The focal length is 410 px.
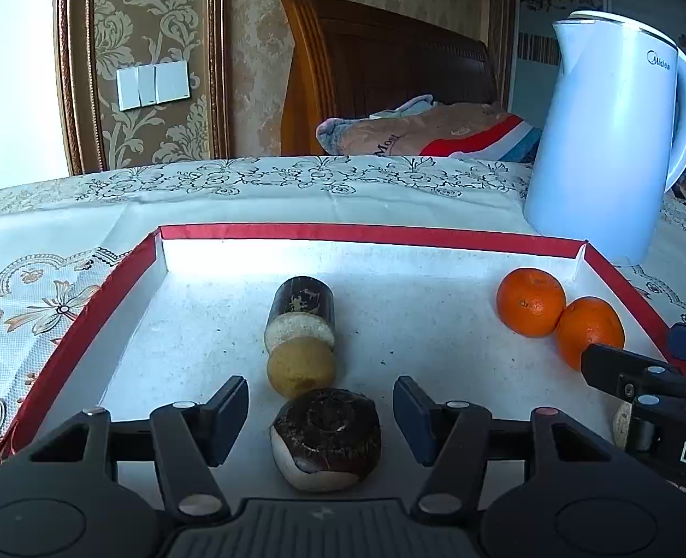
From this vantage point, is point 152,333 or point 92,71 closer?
point 152,333

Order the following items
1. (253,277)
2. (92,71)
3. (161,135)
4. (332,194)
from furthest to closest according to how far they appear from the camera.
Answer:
(161,135), (92,71), (332,194), (253,277)

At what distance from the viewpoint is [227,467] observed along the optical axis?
150 mm

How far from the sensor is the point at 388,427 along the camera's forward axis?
17.4 centimetres

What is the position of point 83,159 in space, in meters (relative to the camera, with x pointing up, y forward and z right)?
(0.243, 0.674, -0.513)

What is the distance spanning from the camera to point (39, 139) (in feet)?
1.98

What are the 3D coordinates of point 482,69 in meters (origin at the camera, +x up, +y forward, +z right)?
(1.281, 2.179, 0.865)

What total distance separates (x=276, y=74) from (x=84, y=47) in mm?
603

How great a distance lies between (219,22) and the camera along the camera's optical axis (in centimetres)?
80.7

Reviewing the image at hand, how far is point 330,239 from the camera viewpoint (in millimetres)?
269

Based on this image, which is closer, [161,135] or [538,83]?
[161,135]

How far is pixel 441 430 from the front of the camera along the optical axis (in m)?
0.10

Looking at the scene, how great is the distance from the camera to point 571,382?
19.8 centimetres

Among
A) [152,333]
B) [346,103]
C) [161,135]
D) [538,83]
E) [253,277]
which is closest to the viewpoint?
[152,333]

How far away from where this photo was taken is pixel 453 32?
181.7cm

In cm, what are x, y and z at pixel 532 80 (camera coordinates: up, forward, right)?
(174.9, 302.8, 169.1)

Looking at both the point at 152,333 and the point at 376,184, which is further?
the point at 376,184

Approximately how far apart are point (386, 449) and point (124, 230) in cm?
29.5

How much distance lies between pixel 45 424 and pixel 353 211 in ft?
1.01

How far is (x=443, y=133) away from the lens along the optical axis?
1181 millimetres

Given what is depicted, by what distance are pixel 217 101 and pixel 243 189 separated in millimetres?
626

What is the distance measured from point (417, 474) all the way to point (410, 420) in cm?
5.2

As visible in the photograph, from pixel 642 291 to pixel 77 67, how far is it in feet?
3.02
